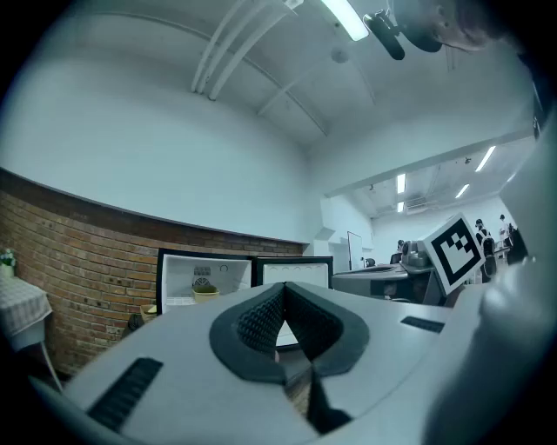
The point at column 226, row 140 or the container at column 204, row 294: which one is nearer the camera?
the container at column 204, row 294
